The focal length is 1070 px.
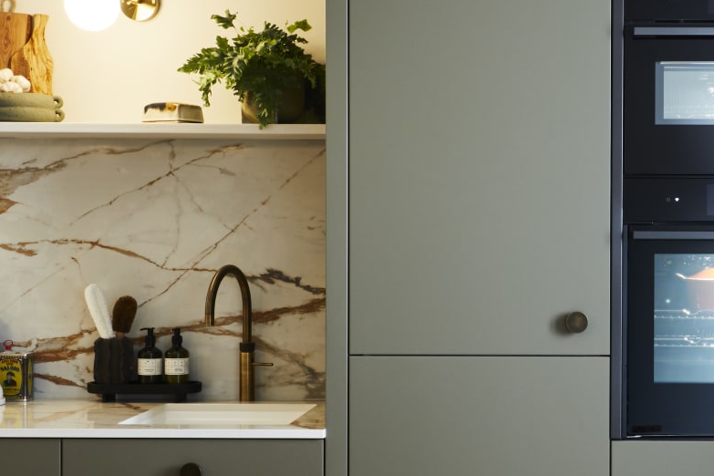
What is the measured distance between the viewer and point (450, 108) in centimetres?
230

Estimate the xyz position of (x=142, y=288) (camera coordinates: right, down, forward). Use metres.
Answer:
(-0.57, 0.14, 2.91)

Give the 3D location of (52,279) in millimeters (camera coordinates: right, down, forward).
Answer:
(-807, 112, 2936)

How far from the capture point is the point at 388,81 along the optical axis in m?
2.31

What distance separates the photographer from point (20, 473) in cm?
240

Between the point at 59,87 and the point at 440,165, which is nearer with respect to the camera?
the point at 440,165

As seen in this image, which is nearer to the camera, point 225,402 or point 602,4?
point 602,4

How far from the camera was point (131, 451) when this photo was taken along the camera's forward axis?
238cm

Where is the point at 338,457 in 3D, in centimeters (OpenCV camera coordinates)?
(-4, 47, 232)

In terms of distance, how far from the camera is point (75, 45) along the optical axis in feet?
9.64

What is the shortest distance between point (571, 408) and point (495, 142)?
0.59 meters

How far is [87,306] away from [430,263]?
3.54 feet

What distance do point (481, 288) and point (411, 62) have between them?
51 centimetres

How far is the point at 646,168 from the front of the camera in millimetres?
2264

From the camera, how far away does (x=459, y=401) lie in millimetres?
2286

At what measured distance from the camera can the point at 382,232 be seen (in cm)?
231

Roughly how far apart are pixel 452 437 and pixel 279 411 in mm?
596

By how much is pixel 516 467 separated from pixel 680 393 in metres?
0.39

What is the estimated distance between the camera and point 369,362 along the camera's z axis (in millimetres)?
2311

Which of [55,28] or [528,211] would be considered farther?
[55,28]

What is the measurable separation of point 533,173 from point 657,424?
0.60 meters
